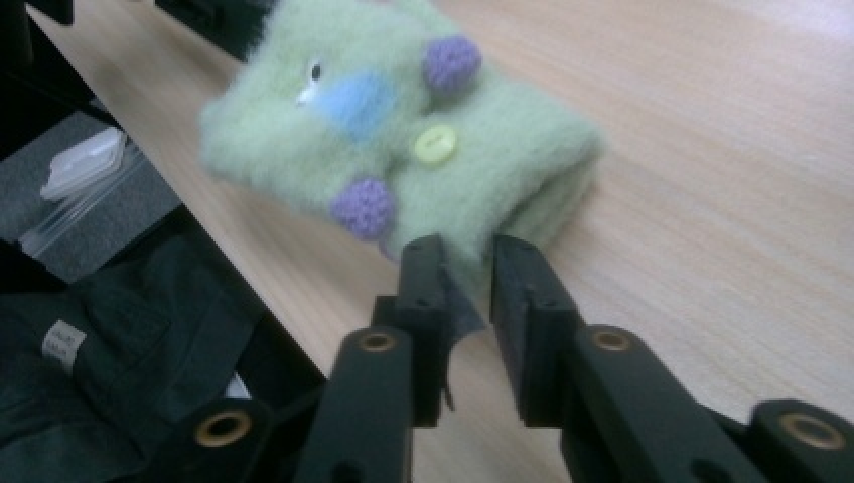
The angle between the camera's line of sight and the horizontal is 60 degrees.
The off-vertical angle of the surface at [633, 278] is 90 degrees.
